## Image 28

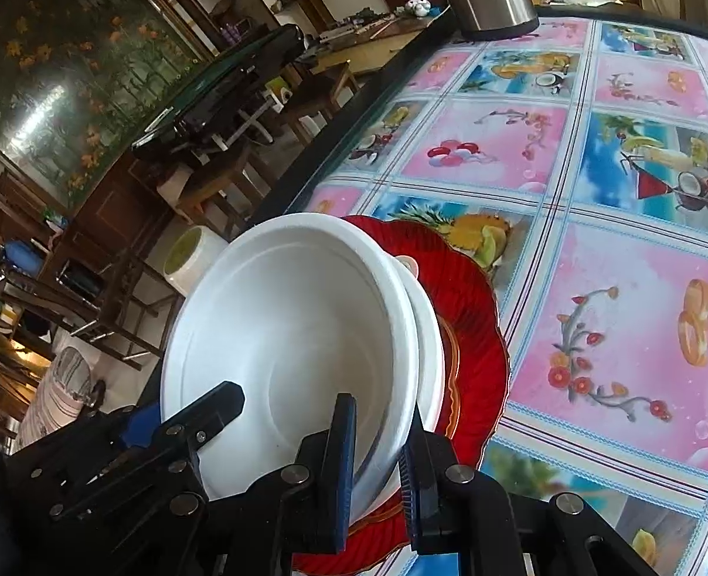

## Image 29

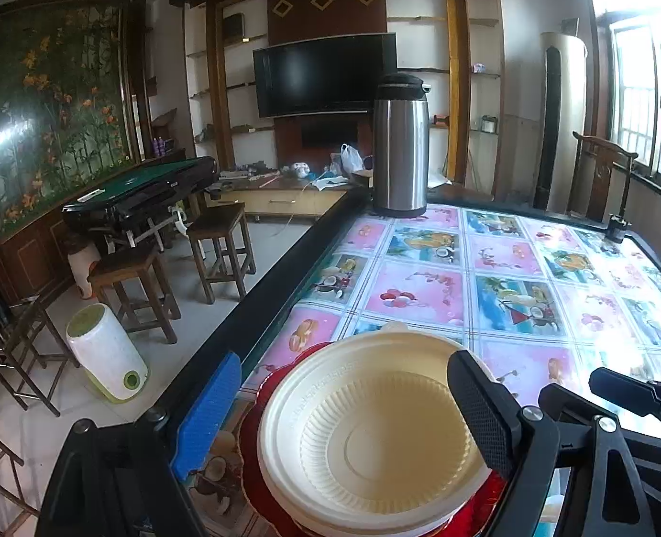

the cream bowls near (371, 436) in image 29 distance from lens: 18 centimeters
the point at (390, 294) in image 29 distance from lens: 39 centimeters
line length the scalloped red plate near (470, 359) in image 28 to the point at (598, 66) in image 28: 38 centimeters
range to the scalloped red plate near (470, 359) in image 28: 15 centimeters
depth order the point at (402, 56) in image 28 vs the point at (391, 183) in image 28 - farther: the point at (402, 56) in image 28
